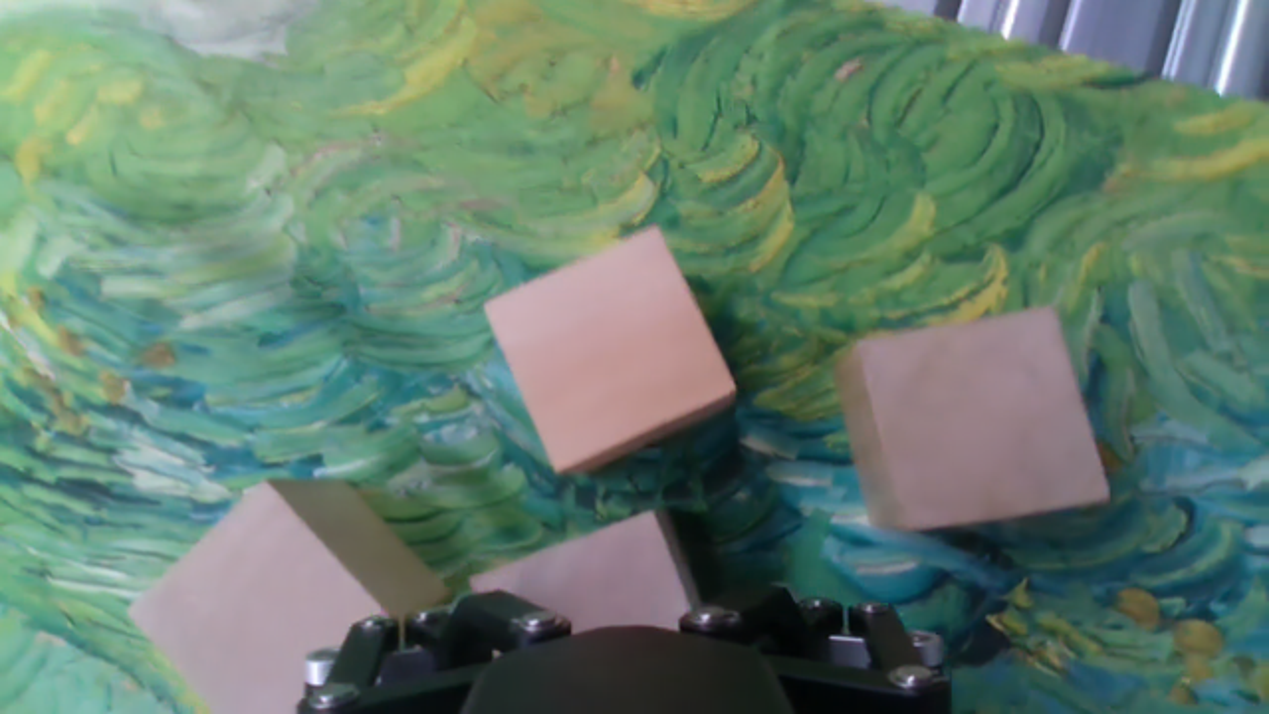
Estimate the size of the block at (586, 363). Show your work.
Actual size ≈ 5.9 cm
Endpoints: (521, 394), (698, 313)
Apparent size = √((698 − 521)² + (394 − 313)²) = 195 px
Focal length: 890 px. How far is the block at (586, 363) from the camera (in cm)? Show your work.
Depth = focal length × actual size / apparent size = 890 × 5.9 / 195 = 26.9 cm
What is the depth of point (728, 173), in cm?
33.7
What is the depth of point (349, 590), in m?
0.262
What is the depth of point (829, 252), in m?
0.328
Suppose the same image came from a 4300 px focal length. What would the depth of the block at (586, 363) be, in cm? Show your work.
Depth = focal length × actual size / apparent size = 4300 × 5.9 / 195 = 130.1 cm
